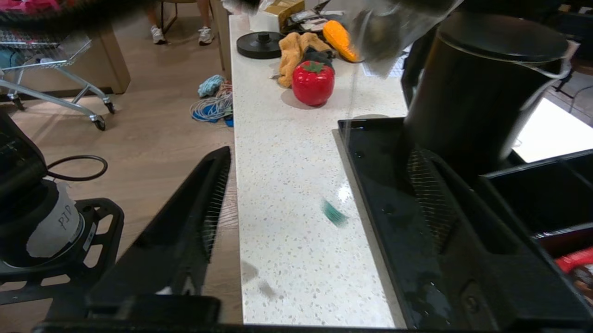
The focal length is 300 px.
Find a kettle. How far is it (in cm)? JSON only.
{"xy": [495, 63], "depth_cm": 26.1}
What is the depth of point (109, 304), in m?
0.06
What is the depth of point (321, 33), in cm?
74.7
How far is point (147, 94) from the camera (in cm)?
232.8
